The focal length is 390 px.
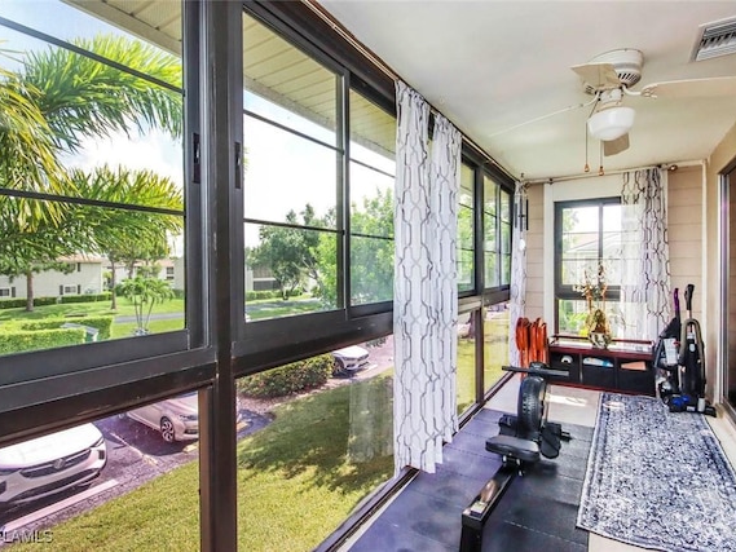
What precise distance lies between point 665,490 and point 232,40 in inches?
130

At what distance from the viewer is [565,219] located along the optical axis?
5.17 m

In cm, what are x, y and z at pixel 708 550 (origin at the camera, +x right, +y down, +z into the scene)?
(164, 132, 183)

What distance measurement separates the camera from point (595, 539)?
1.95 metres

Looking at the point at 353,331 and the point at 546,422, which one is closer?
the point at 353,331

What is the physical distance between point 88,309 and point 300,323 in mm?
807

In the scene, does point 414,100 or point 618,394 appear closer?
point 414,100

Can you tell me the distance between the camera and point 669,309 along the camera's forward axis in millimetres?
4391

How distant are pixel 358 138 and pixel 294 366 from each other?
4.31 ft

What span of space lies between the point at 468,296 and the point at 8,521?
10.6 ft

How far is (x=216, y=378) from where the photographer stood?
1.35 meters

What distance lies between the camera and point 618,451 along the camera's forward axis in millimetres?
2849

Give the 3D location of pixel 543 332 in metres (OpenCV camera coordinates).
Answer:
(2.05, 0.66, 4.45)

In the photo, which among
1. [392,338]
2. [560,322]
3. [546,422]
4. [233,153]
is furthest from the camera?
[560,322]

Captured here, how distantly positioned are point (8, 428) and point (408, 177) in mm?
1953

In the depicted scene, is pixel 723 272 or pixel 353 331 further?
pixel 723 272

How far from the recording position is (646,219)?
14.6ft

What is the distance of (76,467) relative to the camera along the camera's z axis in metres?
1.15

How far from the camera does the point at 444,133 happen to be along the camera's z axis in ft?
8.97

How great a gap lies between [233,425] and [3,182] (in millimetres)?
978

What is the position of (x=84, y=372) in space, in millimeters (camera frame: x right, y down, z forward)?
(-737, 253, 1030)

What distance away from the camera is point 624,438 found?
10.0 ft

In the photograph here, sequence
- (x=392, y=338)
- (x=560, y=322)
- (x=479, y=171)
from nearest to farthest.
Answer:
(x=392, y=338), (x=479, y=171), (x=560, y=322)
